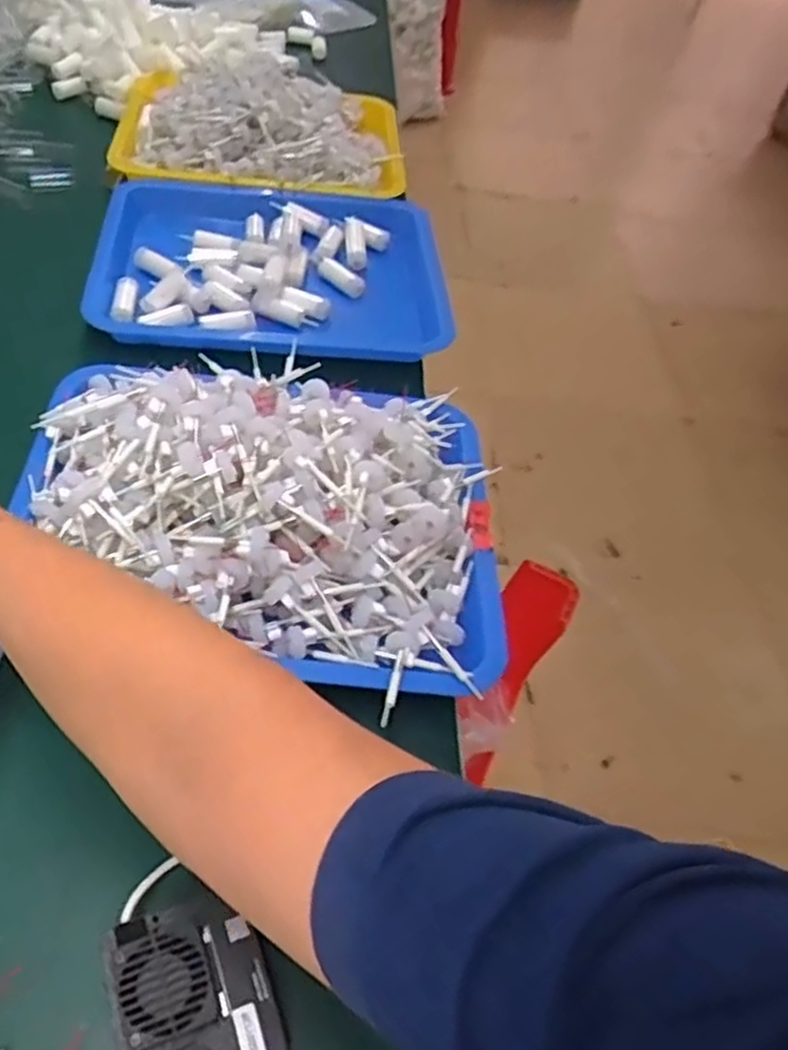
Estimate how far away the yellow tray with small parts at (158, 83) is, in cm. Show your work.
Edges: (114, 129), (402, 152)
Actual size ≈ 34.0 cm
Size in pixels = √((402 - 114)² + (152 - 129)²) = 289 px
Focal length ≈ 740 px
Distance = focal length × actual size / size in pixels = 740 × 34.0 / 289 = 87.1 cm
